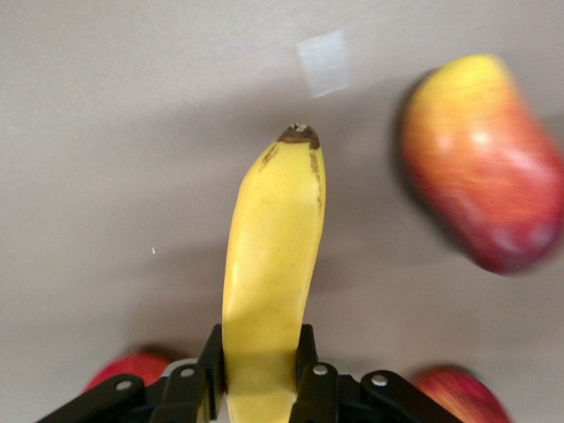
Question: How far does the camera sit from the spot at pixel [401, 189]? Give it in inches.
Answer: 8.3 in or so.

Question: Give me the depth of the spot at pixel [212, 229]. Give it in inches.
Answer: The depth is 8.8 in.

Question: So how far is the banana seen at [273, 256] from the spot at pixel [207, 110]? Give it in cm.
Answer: 11.1 cm or so.

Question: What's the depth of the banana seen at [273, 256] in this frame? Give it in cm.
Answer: 12.3 cm, roughly.

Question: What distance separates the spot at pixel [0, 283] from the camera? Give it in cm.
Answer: Its depth is about 24.1 cm.

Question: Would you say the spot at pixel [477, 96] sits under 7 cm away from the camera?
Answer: No.

